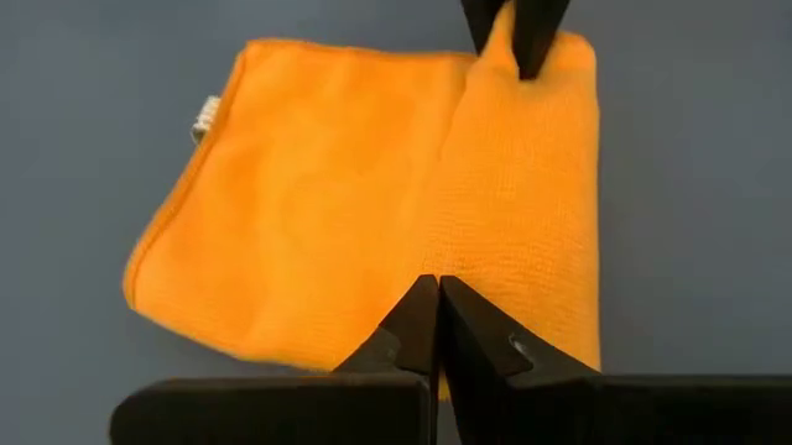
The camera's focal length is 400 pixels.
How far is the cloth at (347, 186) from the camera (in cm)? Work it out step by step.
Actual size ≈ 16.5 cm
Edge pixels: (175, 188), (596, 185)
Size in the image = √((596 − 175)² + (188 − 185)²) = 421 px
Depth = focal length × actual size ÷ size in the image = 400 × 16.5 ÷ 421 = 15.7 cm
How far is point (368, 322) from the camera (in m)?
0.137
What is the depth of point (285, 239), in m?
0.158
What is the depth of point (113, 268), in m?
0.164
